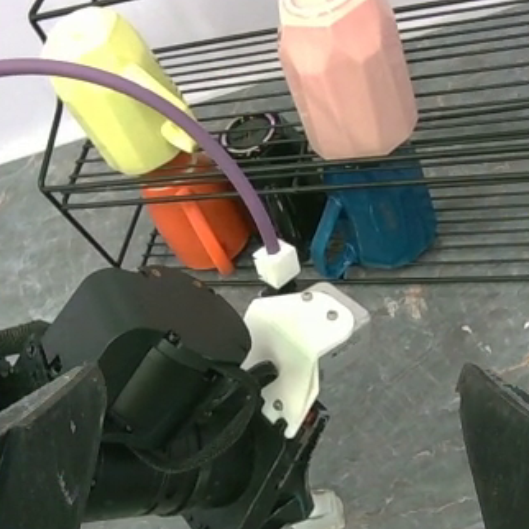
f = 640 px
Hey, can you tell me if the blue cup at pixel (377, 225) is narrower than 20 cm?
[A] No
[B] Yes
B
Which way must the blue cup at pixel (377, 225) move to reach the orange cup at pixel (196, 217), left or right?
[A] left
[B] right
A
